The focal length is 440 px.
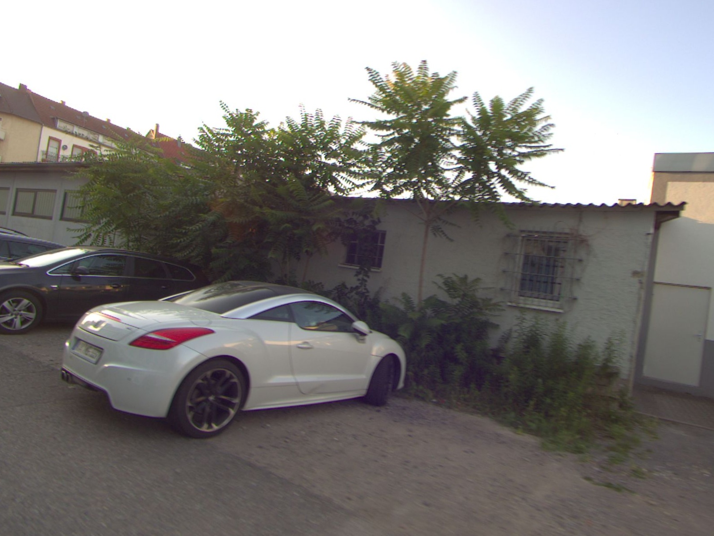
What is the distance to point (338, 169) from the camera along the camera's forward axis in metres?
9.07

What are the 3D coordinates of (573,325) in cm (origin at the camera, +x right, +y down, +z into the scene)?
(348, 88, 685)

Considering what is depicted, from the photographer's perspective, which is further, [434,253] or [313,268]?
[313,268]

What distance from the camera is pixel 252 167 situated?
8.91m

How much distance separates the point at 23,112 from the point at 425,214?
67930 millimetres

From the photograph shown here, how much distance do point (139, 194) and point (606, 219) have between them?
10.9 metres

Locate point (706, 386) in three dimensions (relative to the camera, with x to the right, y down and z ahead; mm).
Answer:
(7200, 2346, 8623)

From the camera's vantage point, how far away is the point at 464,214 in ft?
26.3

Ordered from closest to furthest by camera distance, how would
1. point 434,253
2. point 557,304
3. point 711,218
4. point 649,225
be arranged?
point 649,225
point 557,304
point 434,253
point 711,218

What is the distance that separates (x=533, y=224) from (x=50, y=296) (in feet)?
26.0

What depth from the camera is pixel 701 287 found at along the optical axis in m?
8.89

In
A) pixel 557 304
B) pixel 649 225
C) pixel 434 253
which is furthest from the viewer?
pixel 434 253

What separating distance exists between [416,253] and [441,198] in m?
1.39

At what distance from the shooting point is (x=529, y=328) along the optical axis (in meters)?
7.21

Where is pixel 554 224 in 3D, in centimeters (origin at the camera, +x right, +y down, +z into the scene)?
(329, -70, 716)

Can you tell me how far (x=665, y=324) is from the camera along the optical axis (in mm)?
9141

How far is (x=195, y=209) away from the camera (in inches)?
383

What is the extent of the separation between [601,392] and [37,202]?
19.1 metres

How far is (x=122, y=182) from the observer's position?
1224 cm

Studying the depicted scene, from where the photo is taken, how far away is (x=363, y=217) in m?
8.47

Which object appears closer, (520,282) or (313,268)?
(520,282)

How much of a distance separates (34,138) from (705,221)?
7019cm

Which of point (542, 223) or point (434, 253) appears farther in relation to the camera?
point (434, 253)
